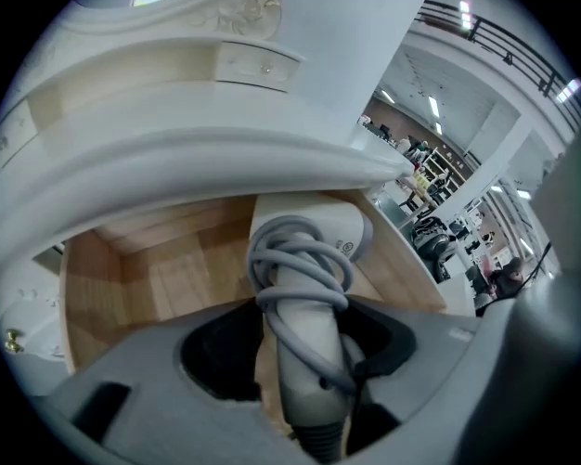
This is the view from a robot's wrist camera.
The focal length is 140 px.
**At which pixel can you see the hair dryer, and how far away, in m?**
(307, 274), 0.077 meters

